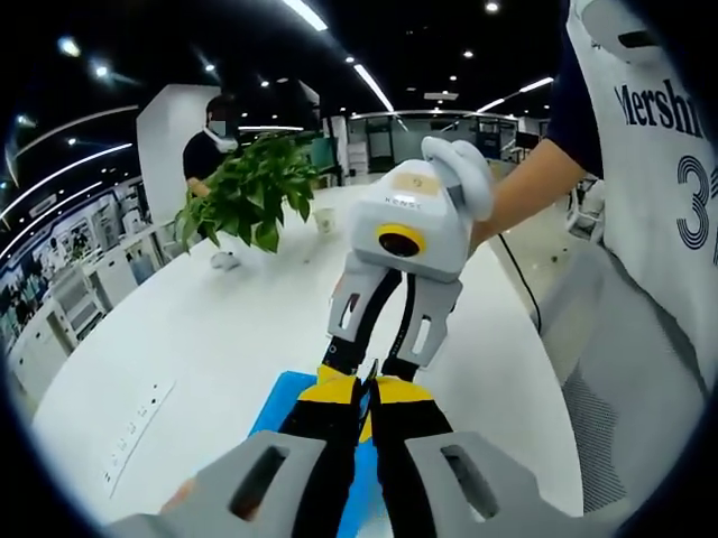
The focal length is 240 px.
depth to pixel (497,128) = 4.45 meters.
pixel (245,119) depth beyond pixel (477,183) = 3.82 meters.
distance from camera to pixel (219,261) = 0.63 meters.
